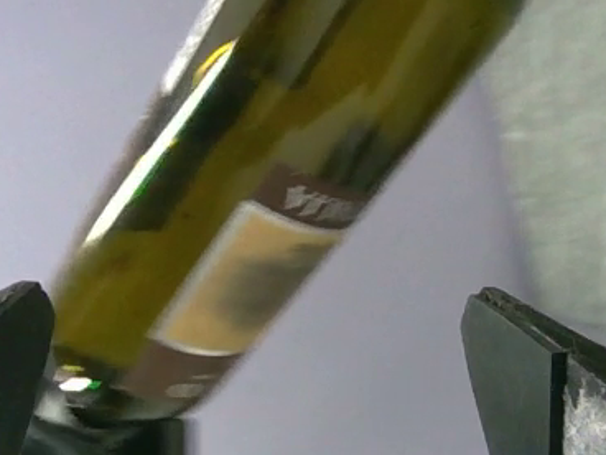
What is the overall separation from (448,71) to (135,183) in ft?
0.309

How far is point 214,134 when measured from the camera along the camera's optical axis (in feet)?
0.639

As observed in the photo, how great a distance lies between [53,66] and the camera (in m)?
0.645

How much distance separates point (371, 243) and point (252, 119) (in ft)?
1.719

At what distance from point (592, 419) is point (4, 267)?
630mm

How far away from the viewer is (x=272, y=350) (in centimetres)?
69.1

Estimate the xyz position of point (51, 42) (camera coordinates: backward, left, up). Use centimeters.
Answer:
(-64.4, 23.1, 17.0)

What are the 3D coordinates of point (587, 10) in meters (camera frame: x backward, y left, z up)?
(-0.532, -0.211, 0.161)

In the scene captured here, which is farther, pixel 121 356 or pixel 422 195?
pixel 422 195

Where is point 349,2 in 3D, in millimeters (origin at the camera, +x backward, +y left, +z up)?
(-174, -11, 55)

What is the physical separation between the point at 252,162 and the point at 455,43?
62 millimetres

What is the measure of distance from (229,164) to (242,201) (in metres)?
0.012

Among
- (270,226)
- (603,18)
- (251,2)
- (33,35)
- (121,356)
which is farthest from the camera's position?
(33,35)

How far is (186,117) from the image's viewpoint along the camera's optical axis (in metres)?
0.195

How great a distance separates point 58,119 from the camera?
64.7cm

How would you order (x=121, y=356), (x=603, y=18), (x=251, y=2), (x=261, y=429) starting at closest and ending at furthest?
(x=251, y=2) → (x=121, y=356) → (x=603, y=18) → (x=261, y=429)

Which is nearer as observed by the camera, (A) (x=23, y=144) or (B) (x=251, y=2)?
(B) (x=251, y=2)

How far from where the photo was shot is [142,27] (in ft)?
2.165

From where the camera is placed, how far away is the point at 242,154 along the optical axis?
19.6cm

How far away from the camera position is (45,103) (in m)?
0.644

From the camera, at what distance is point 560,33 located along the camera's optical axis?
0.569m

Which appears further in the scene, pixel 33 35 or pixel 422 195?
pixel 422 195

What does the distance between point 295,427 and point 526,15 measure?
0.432 metres
